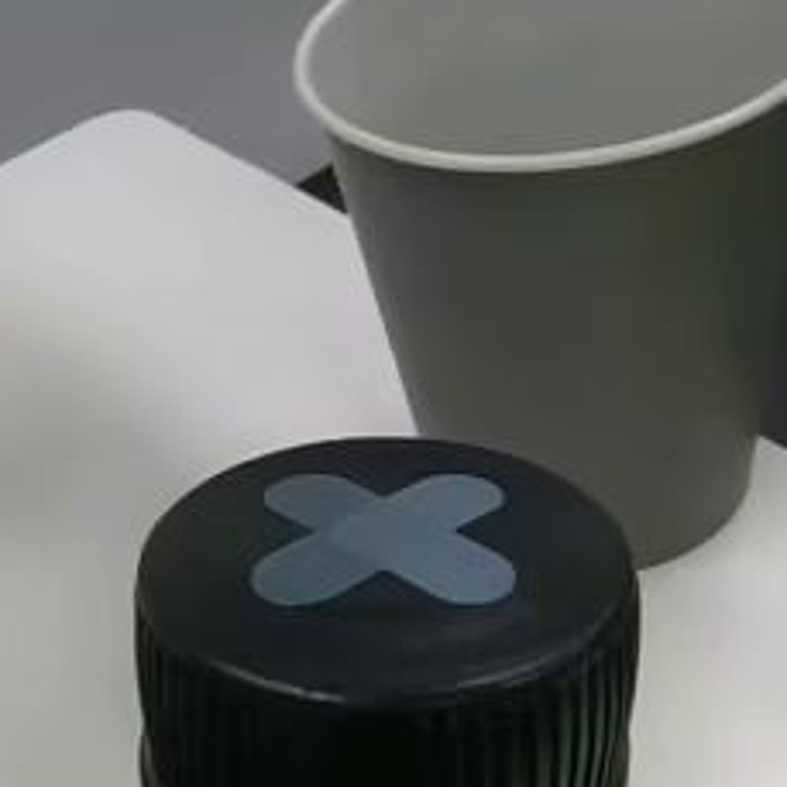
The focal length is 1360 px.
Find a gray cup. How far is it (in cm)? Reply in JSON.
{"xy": [582, 201], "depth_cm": 45.5}
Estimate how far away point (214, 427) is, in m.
0.746
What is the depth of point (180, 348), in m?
0.804
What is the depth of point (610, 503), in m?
0.584
